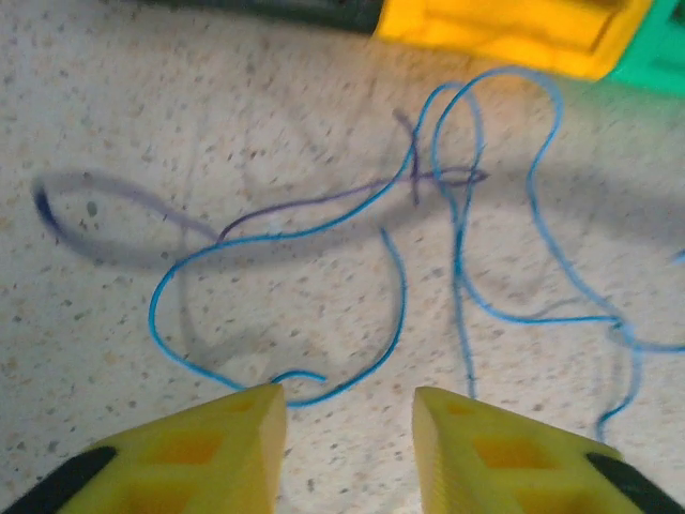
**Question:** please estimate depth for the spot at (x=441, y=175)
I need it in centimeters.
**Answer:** 19.3 centimeters, roughly.

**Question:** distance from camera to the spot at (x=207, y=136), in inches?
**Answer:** Maybe 6.4 inches.

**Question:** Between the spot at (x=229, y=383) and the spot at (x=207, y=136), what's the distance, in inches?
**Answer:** That's roughly 3.7 inches.

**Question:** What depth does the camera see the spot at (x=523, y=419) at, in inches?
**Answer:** It's 2.9 inches away.

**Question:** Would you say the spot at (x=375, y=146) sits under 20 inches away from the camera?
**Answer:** Yes

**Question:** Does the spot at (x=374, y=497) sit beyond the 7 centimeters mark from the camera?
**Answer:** Yes

